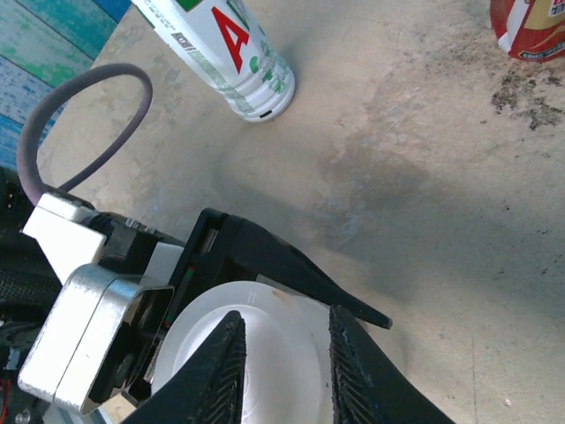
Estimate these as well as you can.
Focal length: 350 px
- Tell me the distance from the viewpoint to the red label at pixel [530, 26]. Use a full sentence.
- The z-distance from the camera to the red label at pixel [530, 26] is 209 millimeters.
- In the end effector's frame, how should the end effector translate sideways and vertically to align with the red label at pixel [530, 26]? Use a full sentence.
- In the gripper frame, pointing the fingers straight at the red label at pixel [530, 26] calls for a shift of 147 millimeters right and 75 millimeters up.
